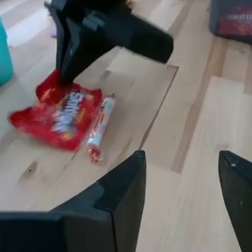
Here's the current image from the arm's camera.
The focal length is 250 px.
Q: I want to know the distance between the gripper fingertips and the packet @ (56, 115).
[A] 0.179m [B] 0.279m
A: [A] 0.179m
